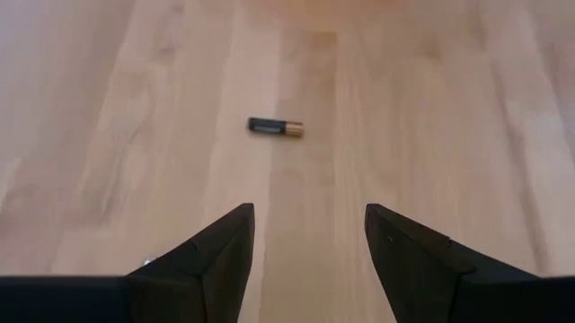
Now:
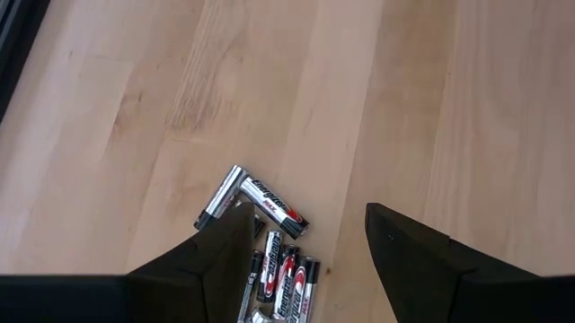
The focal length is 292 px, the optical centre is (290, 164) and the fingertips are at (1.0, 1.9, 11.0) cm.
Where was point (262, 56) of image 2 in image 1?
[169, 145]
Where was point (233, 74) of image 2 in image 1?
[139, 164]
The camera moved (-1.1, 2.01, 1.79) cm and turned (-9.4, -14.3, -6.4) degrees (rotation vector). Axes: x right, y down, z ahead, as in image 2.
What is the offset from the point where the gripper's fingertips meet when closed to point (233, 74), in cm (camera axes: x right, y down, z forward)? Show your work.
In image 1: (139, 164)
Lens distortion: small
With the camera's turn undone = (139, 164) rotated by (9.4, 14.3, 6.4) degrees = (224, 106)
Parallax in y = 106 - 74 = 32 px
Pixels from centre = 106 - 164 = -58 px
Depth = (focal length · move down - pixels from centre · move ahead) / parallax = (292 · 2.01 - (-58) · 1.79) / 32 = (586.92 - (-103.82)) / 32 = 690.74 / 32 = 21.6 cm
Right of the camera = (x - centre x) · depth / focal length = (233 - 290) · 21.6 / 292 = -4.2 cm
Down from the camera = (y - centre y) · depth / focal length = (74 - 164) · 21.6 / 292 = -6.7 cm
Offset = (right, down, depth) - fingertips = (-4.2, -6.7, 21.6) - (1.0, 1.9, 11.0) = (-5.2, -8.6, 10.6) cm
If I closed now, would that point be between the fingertips? no
